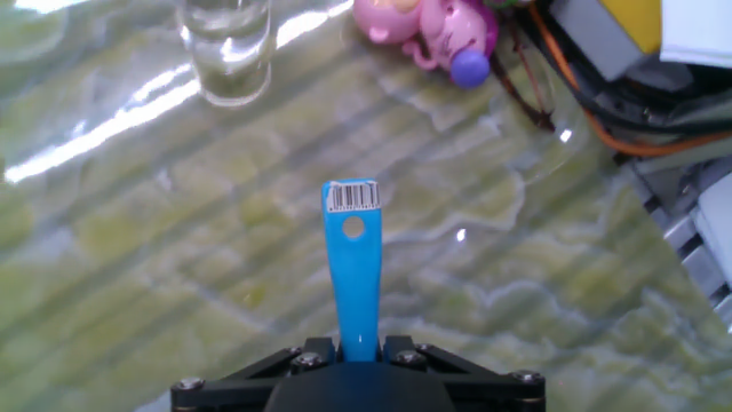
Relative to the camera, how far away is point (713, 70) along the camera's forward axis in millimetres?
352

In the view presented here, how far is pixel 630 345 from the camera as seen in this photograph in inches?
13.48

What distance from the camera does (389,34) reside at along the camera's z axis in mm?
312

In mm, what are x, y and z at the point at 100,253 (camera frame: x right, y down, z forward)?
(-149, 29, 288)

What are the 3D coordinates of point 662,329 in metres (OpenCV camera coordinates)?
(0.197, 0.086, 0.349)

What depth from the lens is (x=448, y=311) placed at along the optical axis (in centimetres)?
32.2

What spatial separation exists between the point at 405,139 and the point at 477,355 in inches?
5.63

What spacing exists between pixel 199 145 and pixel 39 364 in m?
0.144

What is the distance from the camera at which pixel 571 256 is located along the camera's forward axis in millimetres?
344

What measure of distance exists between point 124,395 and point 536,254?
25.9 centimetres

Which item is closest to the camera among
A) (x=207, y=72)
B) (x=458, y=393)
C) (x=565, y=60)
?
(x=458, y=393)

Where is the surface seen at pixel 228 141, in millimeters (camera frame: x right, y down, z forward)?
(-85, -36, 311)

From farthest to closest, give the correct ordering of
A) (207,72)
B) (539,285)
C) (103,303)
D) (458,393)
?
(539,285)
(207,72)
(103,303)
(458,393)

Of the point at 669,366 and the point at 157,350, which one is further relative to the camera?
the point at 669,366

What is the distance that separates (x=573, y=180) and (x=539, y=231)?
4.5 cm

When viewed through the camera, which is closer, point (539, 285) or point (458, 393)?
point (458, 393)

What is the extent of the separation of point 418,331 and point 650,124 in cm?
19.6

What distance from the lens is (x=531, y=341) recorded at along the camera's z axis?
32.9 cm

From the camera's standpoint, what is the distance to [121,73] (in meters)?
0.305

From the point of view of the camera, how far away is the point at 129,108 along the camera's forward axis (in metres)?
0.303

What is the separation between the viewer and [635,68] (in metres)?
0.347

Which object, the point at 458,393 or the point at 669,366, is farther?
the point at 669,366

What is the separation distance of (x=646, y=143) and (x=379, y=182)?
0.584 ft
